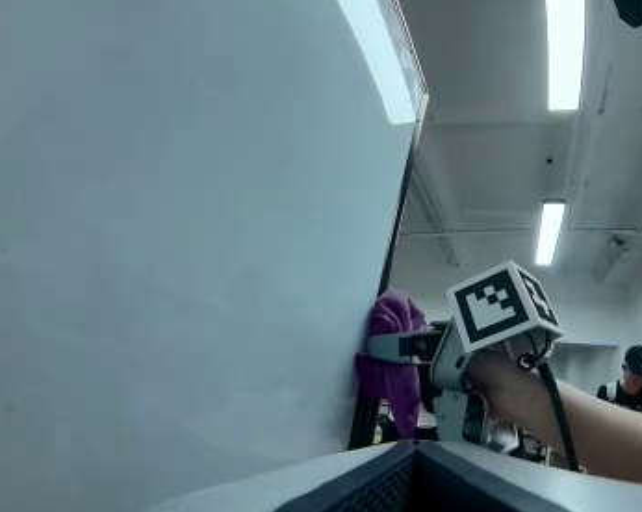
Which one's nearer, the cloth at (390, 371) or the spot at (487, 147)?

The cloth at (390, 371) is closer.

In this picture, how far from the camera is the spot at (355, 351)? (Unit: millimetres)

302 millimetres.

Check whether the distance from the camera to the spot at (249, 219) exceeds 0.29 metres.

no

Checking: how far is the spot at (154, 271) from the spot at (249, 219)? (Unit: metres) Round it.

Just about 0.07 metres.

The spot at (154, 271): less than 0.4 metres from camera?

yes

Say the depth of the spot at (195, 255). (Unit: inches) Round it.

It's 7 inches away.

